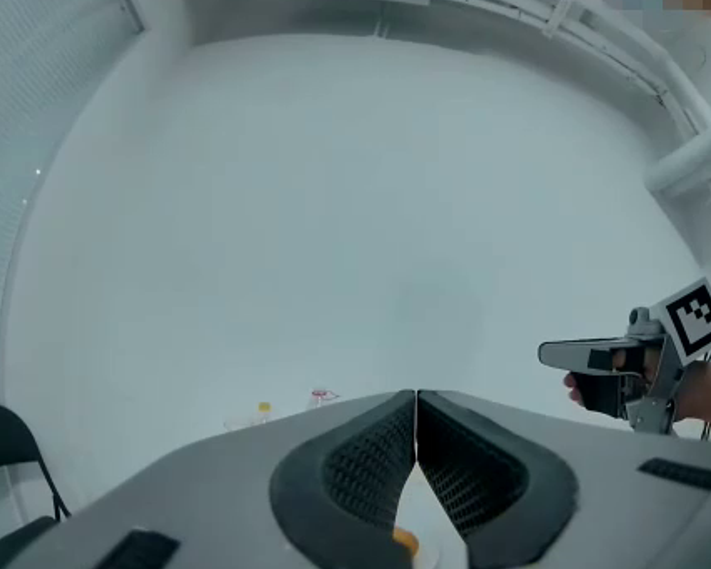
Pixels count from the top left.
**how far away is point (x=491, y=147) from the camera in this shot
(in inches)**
34.2 inches

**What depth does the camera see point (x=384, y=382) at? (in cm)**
69.1 centimeters

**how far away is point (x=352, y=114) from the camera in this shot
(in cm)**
92.2 centimeters

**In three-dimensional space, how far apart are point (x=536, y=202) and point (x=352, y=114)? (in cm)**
84.4 centimeters

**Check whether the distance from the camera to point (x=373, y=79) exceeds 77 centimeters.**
Yes

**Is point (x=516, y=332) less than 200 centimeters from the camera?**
Yes

